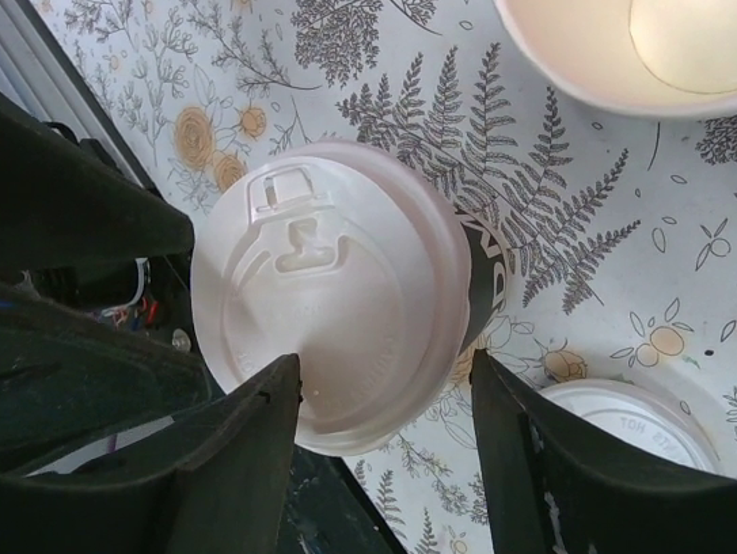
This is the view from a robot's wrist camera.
Who is nearer to the camera, the spot at pixel (x=166, y=136) or the spot at pixel (x=663, y=151)?
The spot at pixel (x=663, y=151)
Between the spot at pixel (x=236, y=507) and the spot at pixel (x=663, y=151), what's the distance? (Unit: centimetres)
~19.3 centimetres
distance from camera to the spot at pixel (x=236, y=507)? (Unit: centimetres)
~8.7 centimetres
